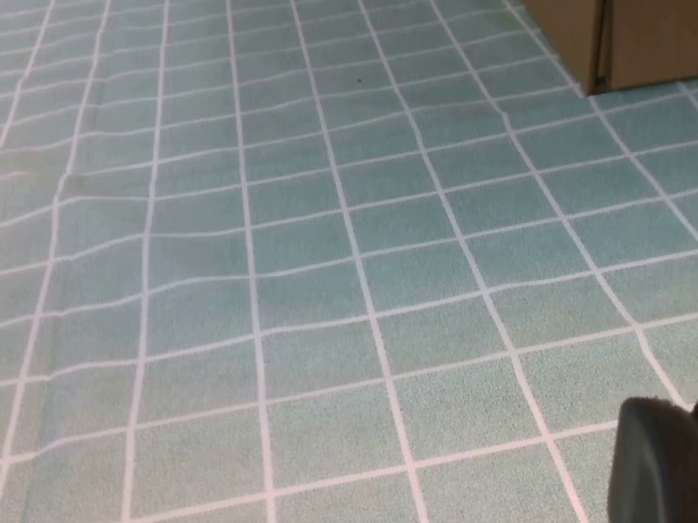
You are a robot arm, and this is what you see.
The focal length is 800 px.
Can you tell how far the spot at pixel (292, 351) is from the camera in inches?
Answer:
12.2 inches.
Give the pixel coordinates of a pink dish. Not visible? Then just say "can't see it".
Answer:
can't see it
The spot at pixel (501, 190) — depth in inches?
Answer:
14.7 inches.
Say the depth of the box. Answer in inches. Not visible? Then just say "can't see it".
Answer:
15.5 inches.
